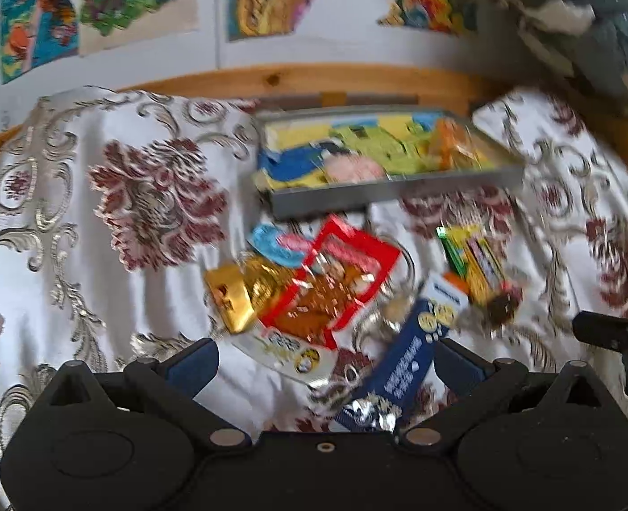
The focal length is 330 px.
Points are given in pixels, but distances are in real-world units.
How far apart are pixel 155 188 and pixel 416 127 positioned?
451 mm

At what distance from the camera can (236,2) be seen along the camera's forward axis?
1.576 ft

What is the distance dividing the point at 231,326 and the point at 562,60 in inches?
26.79

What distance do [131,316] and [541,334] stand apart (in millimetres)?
355

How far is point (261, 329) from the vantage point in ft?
0.91

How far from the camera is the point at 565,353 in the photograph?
0.22 meters

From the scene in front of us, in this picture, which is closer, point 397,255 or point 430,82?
point 397,255

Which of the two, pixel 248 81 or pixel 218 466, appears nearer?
pixel 218 466

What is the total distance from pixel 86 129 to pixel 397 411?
0.42 metres

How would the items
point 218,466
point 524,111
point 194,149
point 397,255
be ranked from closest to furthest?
1. point 218,466
2. point 397,255
3. point 194,149
4. point 524,111

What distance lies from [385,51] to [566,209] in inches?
18.01

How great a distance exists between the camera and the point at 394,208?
1.245ft

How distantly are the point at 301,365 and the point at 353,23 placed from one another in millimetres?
617

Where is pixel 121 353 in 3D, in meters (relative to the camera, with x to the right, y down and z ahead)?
(-0.149, 0.074, 0.219)

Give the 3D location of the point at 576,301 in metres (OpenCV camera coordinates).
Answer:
(0.269, 0.047, 0.262)

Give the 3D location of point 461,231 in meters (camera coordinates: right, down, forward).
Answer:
(0.170, -0.028, 0.358)

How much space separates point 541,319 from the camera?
26.8cm

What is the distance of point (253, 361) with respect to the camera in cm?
25.0

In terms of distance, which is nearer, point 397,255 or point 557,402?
point 557,402

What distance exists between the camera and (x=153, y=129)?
13.88 inches

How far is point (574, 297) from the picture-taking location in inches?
10.41

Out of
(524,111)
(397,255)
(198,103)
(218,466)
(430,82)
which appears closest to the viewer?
(218,466)

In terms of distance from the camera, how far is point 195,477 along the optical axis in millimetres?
47
